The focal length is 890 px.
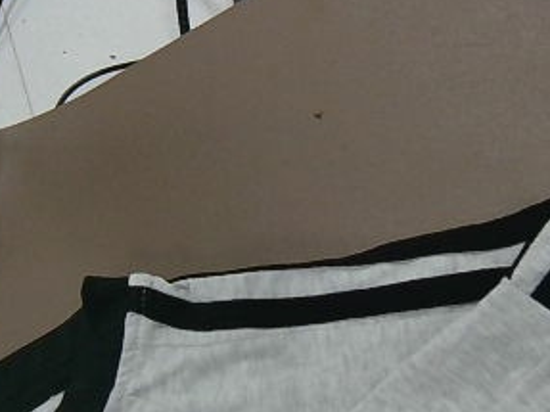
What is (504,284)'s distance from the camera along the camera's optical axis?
0.940 ft

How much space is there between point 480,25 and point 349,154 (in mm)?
76

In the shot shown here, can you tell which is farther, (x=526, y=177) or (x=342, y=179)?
(x=342, y=179)

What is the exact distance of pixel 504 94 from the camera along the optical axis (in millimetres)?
352

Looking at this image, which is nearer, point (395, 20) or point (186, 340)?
point (186, 340)

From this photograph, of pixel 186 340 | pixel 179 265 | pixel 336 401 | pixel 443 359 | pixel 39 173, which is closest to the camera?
pixel 443 359

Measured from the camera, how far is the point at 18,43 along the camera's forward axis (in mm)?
634

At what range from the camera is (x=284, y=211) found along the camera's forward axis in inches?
14.49

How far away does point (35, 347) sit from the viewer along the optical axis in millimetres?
383

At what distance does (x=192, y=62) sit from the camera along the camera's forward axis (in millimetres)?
421

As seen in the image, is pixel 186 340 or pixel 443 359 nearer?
pixel 443 359

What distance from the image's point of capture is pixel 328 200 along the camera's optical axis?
363 millimetres

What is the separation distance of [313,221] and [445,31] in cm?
9.8

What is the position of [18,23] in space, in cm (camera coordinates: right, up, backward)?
(-18.1, 12.8, -64.2)

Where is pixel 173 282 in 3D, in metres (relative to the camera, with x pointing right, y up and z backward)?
(-0.041, -0.031, -0.363)

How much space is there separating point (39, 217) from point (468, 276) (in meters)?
0.204

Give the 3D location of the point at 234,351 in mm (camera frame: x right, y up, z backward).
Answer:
(-16, -57, -343)

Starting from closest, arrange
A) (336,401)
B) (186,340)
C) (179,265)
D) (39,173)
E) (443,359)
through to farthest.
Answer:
(443,359), (336,401), (186,340), (179,265), (39,173)

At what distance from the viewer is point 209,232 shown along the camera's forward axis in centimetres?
37.8

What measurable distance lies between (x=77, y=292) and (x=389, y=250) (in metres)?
0.141

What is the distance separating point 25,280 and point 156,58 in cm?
12.1

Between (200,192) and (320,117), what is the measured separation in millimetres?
62

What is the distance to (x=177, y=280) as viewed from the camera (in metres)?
0.363
